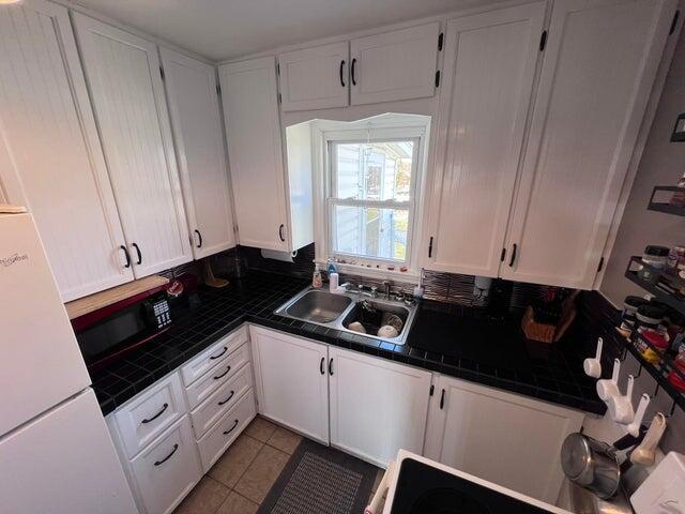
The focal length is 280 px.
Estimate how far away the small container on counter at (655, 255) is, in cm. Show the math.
Endpoints: (641, 256), (669, 256)
Real span ≈ 7.7 cm
Span in the image = 669 - 641 = 28 px
Depth = focal length · real span / span in the image = 280 · 7.7 / 28 = 77.0 cm
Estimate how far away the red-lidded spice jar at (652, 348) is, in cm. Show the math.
Endpoints: (651, 328), (651, 362)
Real span ≈ 9.5 cm
Span in the image = 362 - 328 = 34 px
Depth = focal length · real span / span in the image = 280 · 9.5 / 34 = 78.2 cm
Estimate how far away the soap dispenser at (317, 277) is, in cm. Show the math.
Endpoints: (317, 263), (317, 288)
Real span ≈ 18.2 cm
Span in the image = 288 - 263 = 25 px
Depth = focal length · real span / span in the image = 280 · 18.2 / 25 = 203.8 cm
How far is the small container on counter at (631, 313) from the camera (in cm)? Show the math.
Endpoints: (639, 295), (621, 334)
Real span ≈ 13.2 cm
Span in the image = √((639 - 621)² + (334 - 295)²) = 43 px
Depth = focal length · real span / span in the image = 280 · 13.2 / 43 = 86.0 cm
